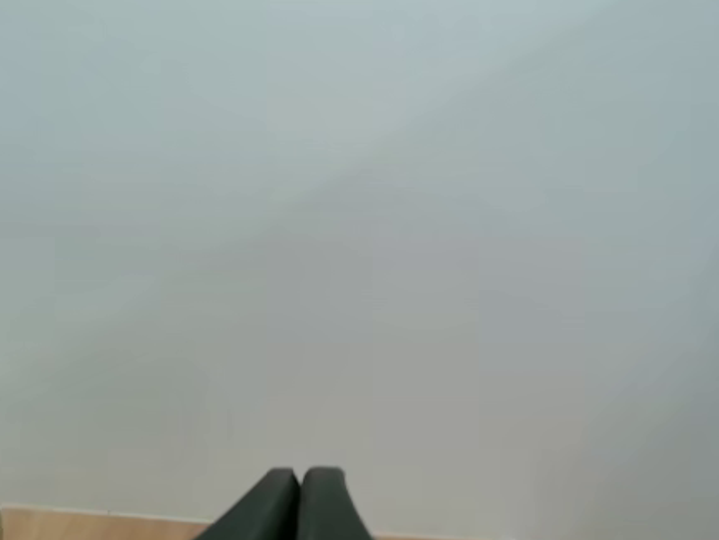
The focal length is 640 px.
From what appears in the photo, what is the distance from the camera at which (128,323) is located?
489mm

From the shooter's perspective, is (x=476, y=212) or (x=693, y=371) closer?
(x=476, y=212)

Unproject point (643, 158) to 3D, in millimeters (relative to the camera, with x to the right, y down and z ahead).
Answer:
(196, -77, 442)

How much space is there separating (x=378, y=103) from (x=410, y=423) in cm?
24.7

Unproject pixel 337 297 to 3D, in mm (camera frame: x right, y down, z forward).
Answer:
(-16, 21, 479)

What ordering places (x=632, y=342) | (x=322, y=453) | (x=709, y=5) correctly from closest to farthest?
(x=709, y=5), (x=632, y=342), (x=322, y=453)

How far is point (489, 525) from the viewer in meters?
0.54

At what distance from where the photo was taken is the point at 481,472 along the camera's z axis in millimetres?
524

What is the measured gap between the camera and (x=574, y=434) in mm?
511

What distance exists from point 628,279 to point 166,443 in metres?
0.39

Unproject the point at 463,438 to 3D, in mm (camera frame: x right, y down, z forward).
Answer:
(85, 138, 514)

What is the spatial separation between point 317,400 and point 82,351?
0.609 feet

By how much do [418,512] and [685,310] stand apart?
27.2 centimetres

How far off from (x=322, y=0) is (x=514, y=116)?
14.4 centimetres

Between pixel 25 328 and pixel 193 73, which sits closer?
pixel 193 73

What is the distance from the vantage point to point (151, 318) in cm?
48.7

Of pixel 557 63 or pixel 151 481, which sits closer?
pixel 557 63

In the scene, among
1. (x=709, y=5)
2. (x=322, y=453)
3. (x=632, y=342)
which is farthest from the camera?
(x=322, y=453)

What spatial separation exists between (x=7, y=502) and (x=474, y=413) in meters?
0.41

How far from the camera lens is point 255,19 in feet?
1.38

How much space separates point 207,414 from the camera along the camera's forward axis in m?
0.51

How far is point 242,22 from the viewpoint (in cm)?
42.0

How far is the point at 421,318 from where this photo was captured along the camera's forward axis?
48.3cm
